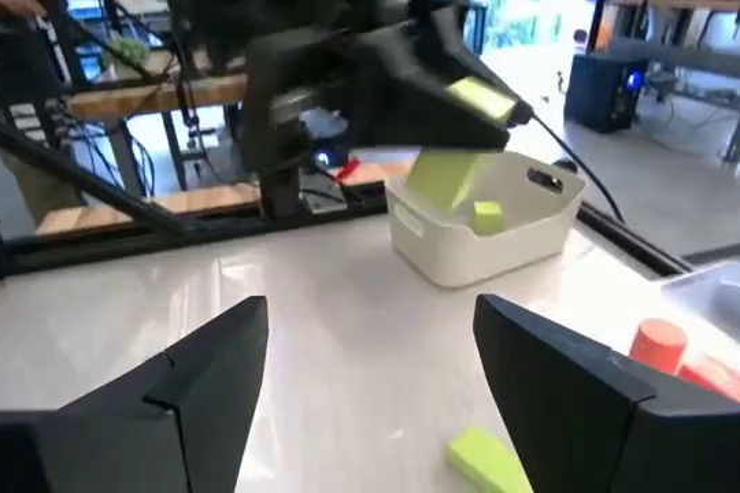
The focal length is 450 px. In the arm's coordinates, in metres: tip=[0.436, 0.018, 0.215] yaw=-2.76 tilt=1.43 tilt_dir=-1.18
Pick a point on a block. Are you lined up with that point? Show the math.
Block: pixel (477, 453)
Spot straight below the gripper: below the image
Error right in the image: about 0.065 m
Error up in the image: about 0.103 m
Image right, in the arm's axes = (cos(yaw), sin(yaw)) = (cos(-2.76), sin(-2.76)) = (-0.928, -0.372)
Image up, in the arm's axes = (-sin(yaw), cos(yaw)) = (0.372, -0.928)
Move = error right * image right + error up * image up = 0.065 * (-0.928, -0.372) + 0.103 * (0.372, -0.928) = (-0.022, -0.120) m
New position = tip + move = (0.436, 0.018) + (-0.022, -0.120) = (0.414, -0.102) m
Distance to move = sqrt((-0.022)^2 + (-0.120)^2) = 0.122 m
Lined up (within 0.02 m)? 0.122 >= 0.02, so no
